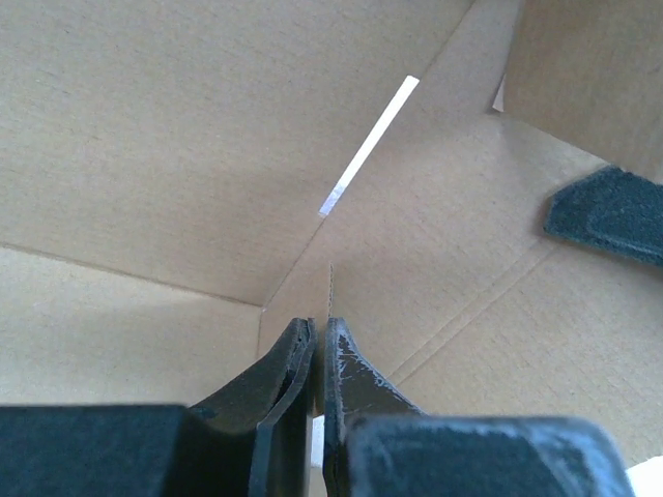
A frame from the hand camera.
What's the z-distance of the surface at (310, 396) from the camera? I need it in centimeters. approx. 10.4 centimeters
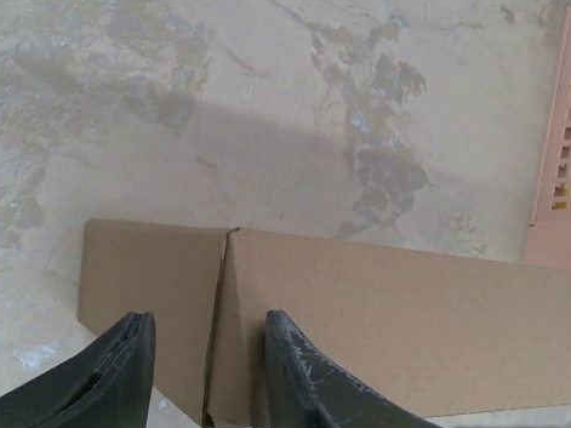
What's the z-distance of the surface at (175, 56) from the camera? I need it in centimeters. approx. 34.7 centimeters
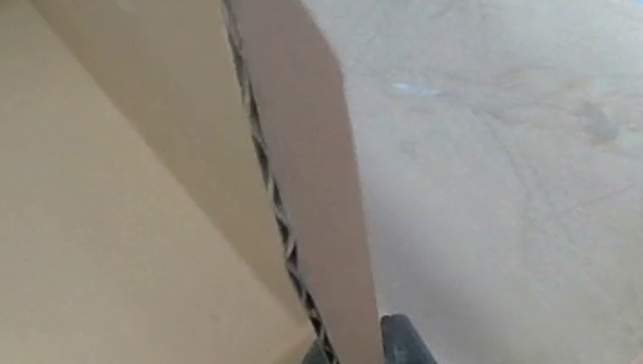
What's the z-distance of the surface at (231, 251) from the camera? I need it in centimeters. approx. 36.0 centimeters
